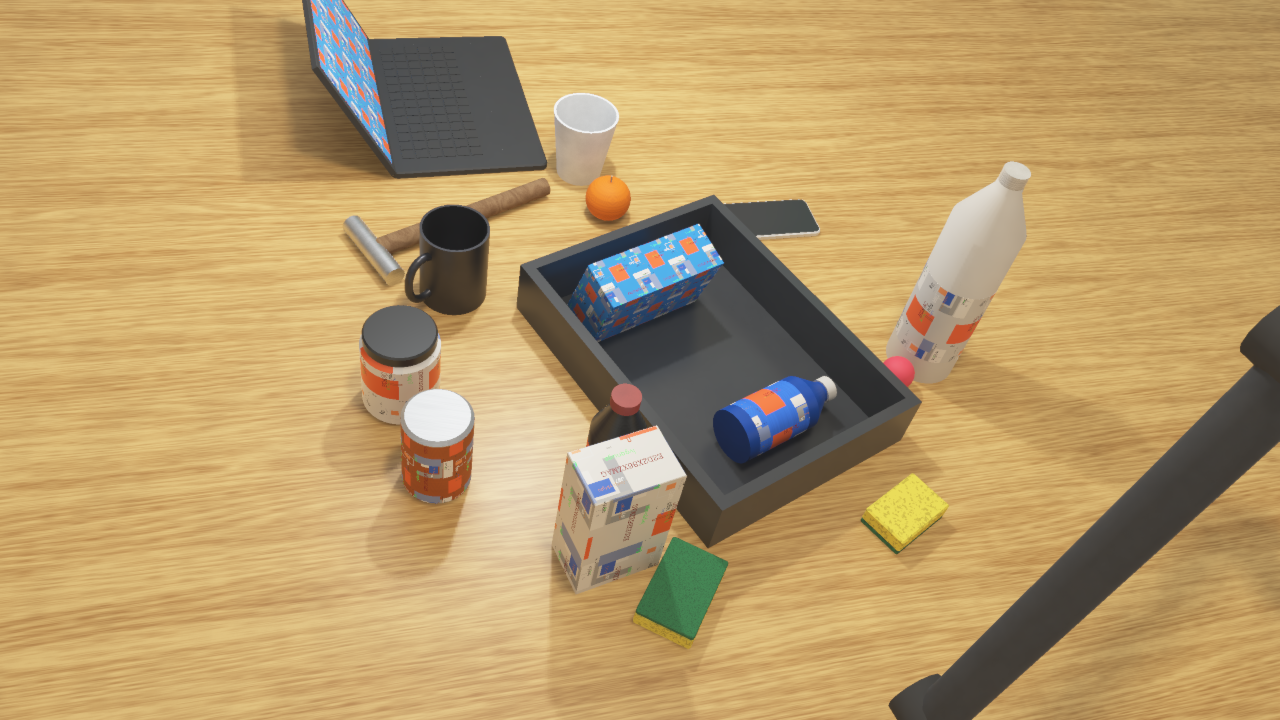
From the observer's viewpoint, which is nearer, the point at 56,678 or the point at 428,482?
the point at 56,678

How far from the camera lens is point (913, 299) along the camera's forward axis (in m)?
1.31

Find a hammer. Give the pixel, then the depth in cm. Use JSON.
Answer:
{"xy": [409, 234], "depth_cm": 136.9}

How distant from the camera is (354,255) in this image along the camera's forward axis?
1.36m

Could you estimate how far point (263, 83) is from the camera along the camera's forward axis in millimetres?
1560

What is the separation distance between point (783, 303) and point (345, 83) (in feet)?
2.08

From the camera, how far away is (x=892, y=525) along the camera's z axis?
1184mm

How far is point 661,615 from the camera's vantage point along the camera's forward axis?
1.07 m

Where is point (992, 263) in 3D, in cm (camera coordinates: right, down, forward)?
(39.7, -10.9, 121.0)

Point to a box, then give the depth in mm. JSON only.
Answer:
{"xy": [616, 508], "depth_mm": 997}

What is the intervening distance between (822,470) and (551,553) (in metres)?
0.32

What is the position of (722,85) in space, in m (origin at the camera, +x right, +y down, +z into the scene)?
(0.133, -0.443, 1.733)

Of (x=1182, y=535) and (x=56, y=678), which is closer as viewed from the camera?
(x=56, y=678)

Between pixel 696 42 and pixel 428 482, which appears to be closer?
pixel 428 482

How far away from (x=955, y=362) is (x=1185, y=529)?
1.079 feet

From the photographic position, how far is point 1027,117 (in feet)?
5.93

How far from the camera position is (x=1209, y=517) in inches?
50.96

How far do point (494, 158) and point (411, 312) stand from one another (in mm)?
419

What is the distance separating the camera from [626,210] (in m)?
1.46
